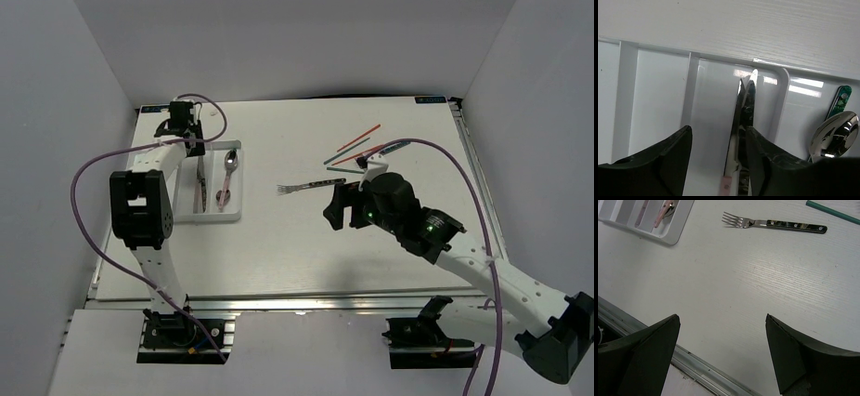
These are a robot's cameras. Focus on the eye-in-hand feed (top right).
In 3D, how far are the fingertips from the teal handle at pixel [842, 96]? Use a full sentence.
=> The Euclidean distance from the gripper fingertips to the teal handle at pixel [842, 96] is 143 mm.
